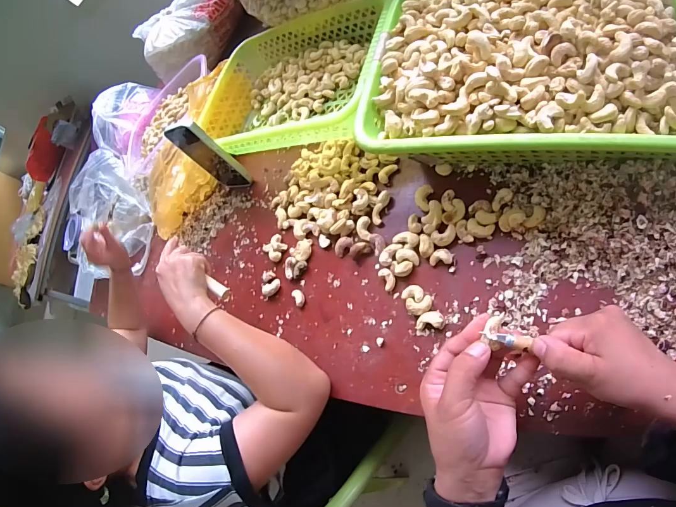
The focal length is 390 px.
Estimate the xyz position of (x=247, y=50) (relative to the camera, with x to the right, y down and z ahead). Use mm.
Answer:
(-182, -367, 636)

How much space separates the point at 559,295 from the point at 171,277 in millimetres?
392

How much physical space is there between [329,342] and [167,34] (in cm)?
81.8

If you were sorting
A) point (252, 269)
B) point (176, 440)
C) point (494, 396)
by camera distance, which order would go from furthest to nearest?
point (252, 269) → point (176, 440) → point (494, 396)

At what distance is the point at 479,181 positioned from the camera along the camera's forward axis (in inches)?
15.25

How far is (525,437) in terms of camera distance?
0.375m

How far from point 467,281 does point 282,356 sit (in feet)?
0.657

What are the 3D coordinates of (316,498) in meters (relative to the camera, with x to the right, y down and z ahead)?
(-0.051, 0.382, 0.528)

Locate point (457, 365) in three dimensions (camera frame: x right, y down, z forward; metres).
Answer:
(0.078, 0.075, 0.243)

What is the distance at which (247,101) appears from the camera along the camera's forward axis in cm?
65.2

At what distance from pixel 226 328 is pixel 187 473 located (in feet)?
0.533

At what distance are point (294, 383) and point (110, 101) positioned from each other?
0.959m

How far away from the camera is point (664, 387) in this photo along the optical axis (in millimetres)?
174

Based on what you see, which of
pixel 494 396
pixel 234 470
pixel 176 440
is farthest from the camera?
pixel 176 440

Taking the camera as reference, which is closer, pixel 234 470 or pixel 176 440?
pixel 234 470

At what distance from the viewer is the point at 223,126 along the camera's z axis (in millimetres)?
628

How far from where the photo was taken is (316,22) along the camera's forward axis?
21.70 inches

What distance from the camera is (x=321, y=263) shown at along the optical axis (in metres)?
0.470

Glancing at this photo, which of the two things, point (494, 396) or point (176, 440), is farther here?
point (176, 440)

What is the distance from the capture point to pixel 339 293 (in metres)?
0.445

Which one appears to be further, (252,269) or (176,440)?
(252,269)

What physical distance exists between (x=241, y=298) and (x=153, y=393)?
185mm

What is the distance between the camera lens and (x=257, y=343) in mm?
386
